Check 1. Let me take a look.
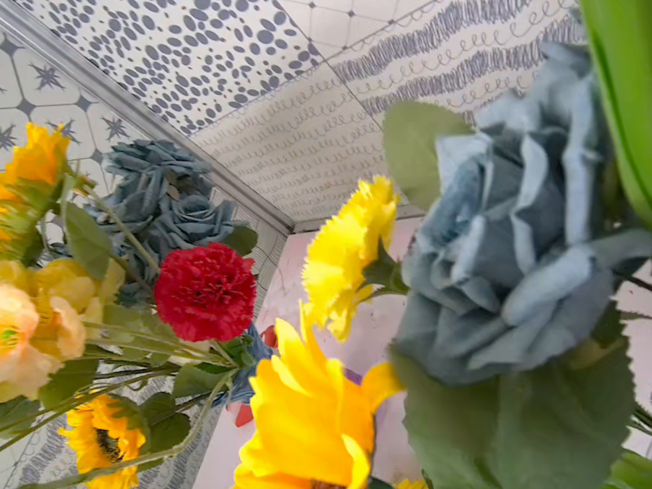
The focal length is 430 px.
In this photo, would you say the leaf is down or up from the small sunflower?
up
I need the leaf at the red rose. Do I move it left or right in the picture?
right
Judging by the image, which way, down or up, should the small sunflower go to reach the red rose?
up
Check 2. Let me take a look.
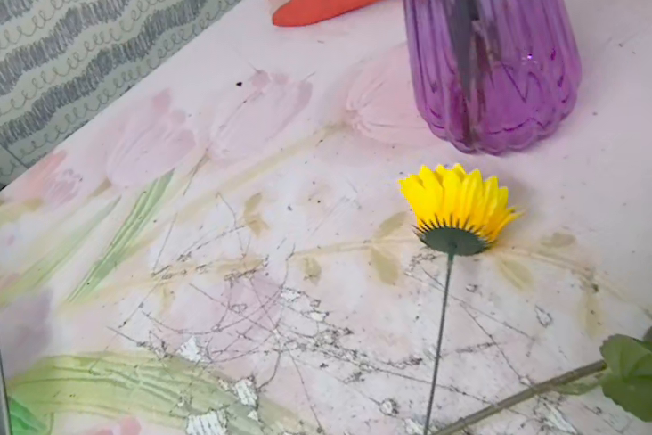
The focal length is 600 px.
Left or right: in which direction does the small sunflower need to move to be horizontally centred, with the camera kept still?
left
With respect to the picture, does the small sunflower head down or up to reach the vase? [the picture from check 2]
up
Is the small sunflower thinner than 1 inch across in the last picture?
no
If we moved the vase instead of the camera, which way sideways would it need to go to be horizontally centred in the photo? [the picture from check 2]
left
